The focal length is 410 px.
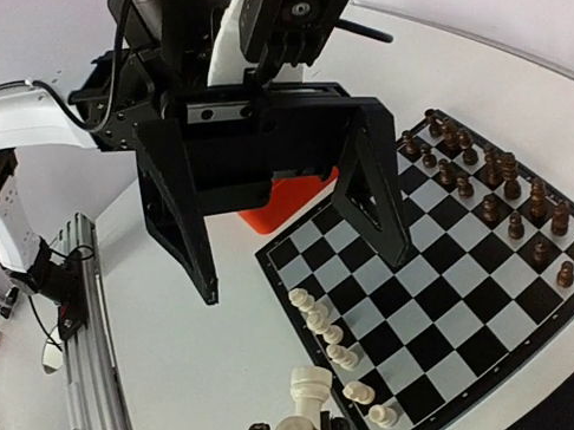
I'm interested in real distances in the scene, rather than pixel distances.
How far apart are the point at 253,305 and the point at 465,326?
0.24 metres

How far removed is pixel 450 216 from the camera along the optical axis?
0.37m

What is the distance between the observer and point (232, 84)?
7.73 inches

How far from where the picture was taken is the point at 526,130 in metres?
0.40

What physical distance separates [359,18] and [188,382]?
0.69m

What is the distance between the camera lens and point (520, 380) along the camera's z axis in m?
0.27

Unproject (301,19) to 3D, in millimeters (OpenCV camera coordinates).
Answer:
(5, -77, 147)

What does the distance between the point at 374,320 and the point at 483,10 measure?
47.0 cm

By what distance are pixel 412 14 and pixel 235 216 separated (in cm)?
48.7

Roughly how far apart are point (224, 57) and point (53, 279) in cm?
59.4

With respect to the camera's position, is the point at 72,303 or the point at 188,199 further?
the point at 72,303

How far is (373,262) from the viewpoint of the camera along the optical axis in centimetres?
38.8

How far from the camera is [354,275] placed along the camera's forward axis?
39.2 centimetres

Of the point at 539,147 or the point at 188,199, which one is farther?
the point at 539,147

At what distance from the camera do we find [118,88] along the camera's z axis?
25.5 cm

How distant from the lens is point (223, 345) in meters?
0.44

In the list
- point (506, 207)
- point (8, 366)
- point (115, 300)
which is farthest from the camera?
point (8, 366)

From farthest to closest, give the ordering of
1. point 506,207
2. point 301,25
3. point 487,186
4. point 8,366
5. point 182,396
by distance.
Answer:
point 8,366
point 182,396
point 487,186
point 506,207
point 301,25

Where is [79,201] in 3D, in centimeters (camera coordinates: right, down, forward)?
(-43.3, -3.2, 77.6)

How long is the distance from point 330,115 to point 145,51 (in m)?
0.13

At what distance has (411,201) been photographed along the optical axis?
0.41m

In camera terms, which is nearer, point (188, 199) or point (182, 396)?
point (188, 199)

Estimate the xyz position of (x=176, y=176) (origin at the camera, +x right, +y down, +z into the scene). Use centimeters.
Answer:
(-4.4, -1.6, 15.9)
